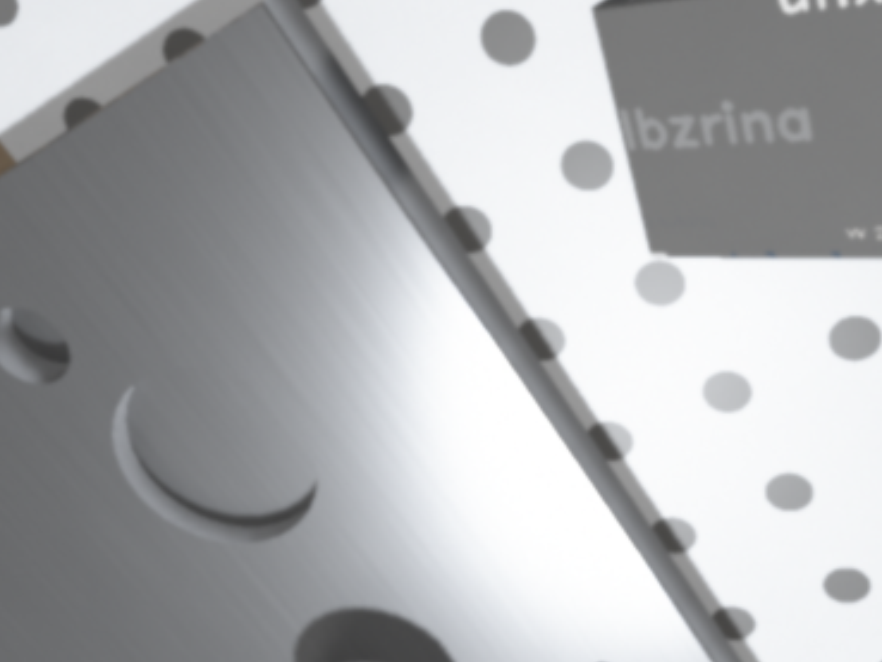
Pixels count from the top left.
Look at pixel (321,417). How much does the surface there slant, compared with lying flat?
Around 0 degrees.

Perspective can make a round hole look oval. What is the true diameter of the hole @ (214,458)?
Around 4.6 cm.

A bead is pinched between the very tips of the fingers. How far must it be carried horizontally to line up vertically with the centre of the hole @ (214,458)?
Around 10.4 cm.

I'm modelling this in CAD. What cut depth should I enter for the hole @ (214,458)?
Around 0.6 cm.

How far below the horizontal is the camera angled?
Around 57 degrees.

